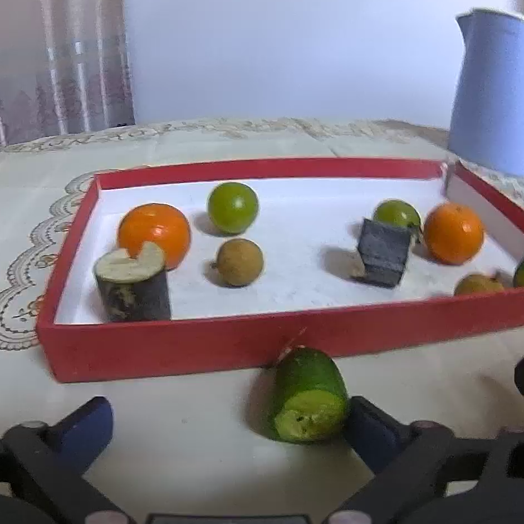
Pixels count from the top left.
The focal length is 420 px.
To put the red tray at (84, 349) where the small brown fruit at (239, 259) is, should it go right or left in the photo?
a: left b: right
b
With the red tray at (84, 349) as the goal, is the required motion of the green tomato at (233, 206) to the left or to the right in the image?
a: right b: left
b
On screen, must the red tray at (84, 349) move down or up to reach the small brown fruit at (239, 259)?
a: up b: down
a
Okay, so there's the green tomato at (233, 206). Is the red tray at (84, 349) farther from the camera than that, or closer?
a: closer b: farther
a
